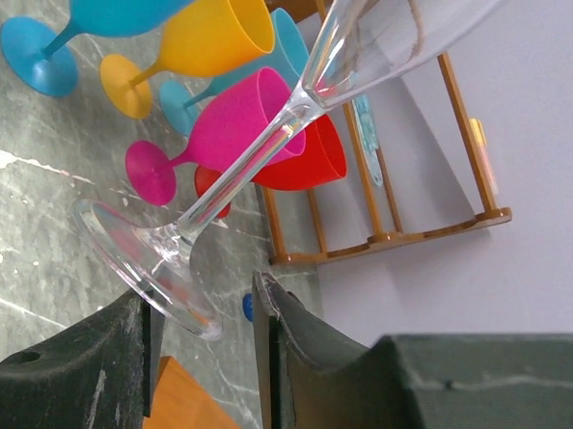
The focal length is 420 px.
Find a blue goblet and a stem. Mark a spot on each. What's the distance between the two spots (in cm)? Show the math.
Blue goblet: pixel (177, 115), depth ≈ 52.2 cm
Stem: pixel (71, 31), depth ≈ 33.8 cm
Offset across the image ≈ 6.7 cm
Depth offset = 52.2 − 33.8 = 18.4 cm
Straight-line distance = √(offset across the image² + depth offset²) = √(6.7² + 18.4²) = 19.6 cm
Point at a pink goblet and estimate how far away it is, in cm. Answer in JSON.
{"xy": [233, 120], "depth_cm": 35.3}
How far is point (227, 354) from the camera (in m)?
0.487
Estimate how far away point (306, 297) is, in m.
0.697
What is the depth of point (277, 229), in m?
0.623
